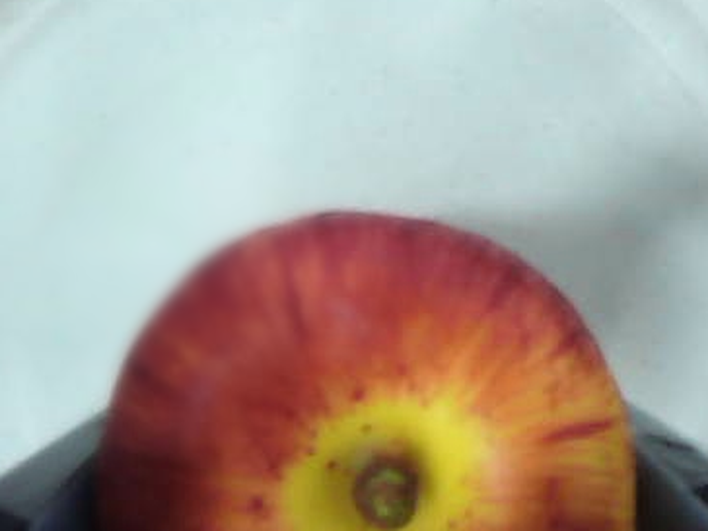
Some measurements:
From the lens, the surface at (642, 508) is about 11 cm away.
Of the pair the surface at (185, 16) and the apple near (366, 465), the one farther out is the surface at (185, 16).
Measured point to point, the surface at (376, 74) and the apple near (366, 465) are 10 cm apart.
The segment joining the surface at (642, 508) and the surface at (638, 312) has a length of 5 cm.
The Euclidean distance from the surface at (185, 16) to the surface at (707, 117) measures 10 cm.
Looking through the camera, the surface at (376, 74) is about 17 cm away.
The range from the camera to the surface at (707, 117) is 16 cm.
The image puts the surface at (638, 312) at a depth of 16 cm.
